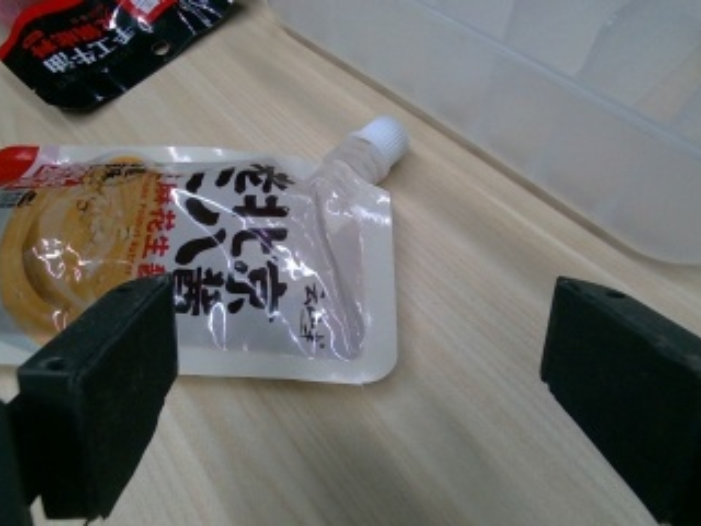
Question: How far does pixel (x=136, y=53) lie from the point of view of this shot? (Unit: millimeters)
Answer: Pixel (x=136, y=53) sits about 218mm away.

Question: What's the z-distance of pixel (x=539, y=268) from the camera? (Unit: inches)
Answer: About 6.2in from the camera.

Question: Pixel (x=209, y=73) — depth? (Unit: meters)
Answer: The camera is 0.216m from pixel (x=209, y=73).

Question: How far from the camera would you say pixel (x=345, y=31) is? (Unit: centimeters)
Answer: It's about 18.9cm away.

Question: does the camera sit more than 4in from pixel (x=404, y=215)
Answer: yes

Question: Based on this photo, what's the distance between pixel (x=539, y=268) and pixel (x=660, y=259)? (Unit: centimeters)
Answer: Just about 3.3cm.

